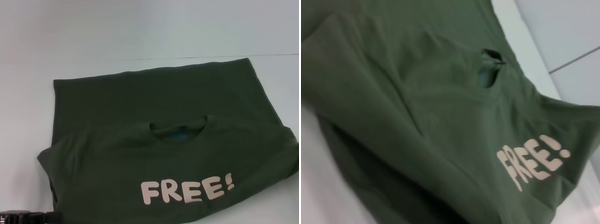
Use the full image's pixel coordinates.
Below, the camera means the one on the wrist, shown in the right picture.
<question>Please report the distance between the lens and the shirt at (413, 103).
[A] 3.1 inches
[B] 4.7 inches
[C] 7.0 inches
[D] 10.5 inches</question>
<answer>D</answer>
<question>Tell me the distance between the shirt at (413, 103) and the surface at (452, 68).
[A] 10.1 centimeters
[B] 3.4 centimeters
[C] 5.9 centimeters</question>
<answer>A</answer>
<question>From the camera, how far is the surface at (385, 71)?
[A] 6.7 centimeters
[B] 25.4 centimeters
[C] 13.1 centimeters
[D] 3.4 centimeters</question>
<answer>B</answer>
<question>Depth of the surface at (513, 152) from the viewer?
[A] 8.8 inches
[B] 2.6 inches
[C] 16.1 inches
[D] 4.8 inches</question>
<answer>C</answer>
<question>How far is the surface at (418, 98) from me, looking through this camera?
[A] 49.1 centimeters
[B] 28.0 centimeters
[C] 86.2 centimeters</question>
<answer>B</answer>
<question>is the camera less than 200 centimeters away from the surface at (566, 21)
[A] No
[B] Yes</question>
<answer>B</answer>
